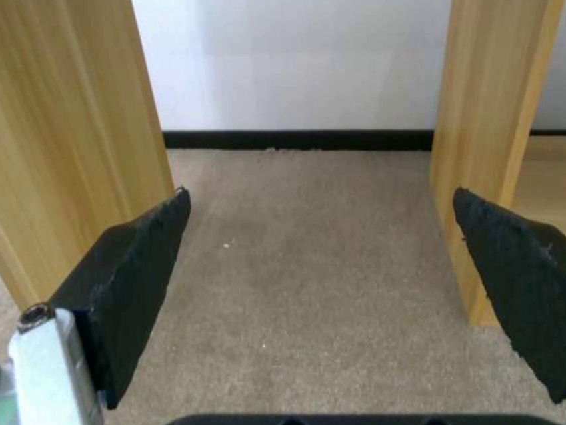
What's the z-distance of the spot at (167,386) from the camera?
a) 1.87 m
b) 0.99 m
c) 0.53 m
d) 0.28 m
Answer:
c
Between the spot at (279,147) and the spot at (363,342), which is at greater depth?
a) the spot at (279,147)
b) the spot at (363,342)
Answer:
a
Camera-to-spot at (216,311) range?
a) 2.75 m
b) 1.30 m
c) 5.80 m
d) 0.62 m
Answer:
d
